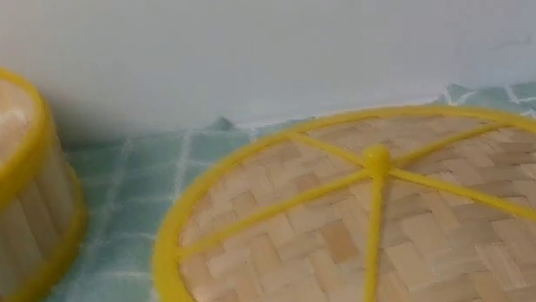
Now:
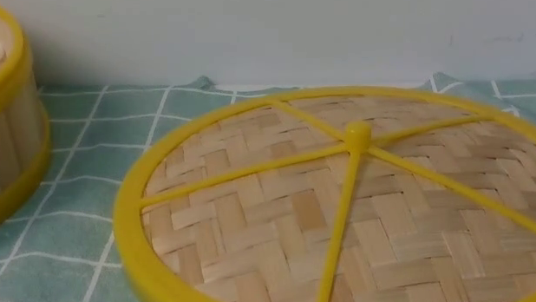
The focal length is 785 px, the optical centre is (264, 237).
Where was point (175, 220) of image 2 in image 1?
[212, 268]
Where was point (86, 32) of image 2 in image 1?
[103, 92]
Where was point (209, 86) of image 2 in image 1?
[227, 126]
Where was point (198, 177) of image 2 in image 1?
[231, 222]
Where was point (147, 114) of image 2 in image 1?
[171, 163]
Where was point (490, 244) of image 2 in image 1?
[531, 253]
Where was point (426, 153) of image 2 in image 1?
[453, 168]
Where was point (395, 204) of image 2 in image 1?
[429, 225]
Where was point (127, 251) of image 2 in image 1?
out of view
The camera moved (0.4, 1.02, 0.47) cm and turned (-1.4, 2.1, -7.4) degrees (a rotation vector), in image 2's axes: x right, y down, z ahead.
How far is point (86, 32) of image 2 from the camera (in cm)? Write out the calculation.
In image 1: (103, 92)
Lens distortion: small
Without the rotation = (103, 92) rotated by (1.4, -2.1, 7.4) degrees = (94, 49)
Shift in y = 49 - 32 = 17 px
Pixels from centre = 49 - 237 = -188 px
Depth = (focal length * move down - pixels from centre * move ahead) / shift = (785 * 1.02 - (-188) * 0.47) / 17 = (800.7 - (-88.36)) / 17 = 889.06 / 17 = 52.3 cm
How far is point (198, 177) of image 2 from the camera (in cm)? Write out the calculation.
In image 1: (231, 222)
Lens distortion: small
Without the rotation = (231, 222) rotated by (1.4, -2.1, 7.4) degrees = (206, 197)
Shift in y = 197 - 177 = 20 px
Pixels from centre = 197 - 237 = -40 px
Depth = (focal length * move down - pixels from centre * move ahead) / shift = (785 * 1.02 - (-40) * 0.47) / 20 = (800.7 - (-18.8)) / 20 = 819.5 / 20 = 41.0 cm
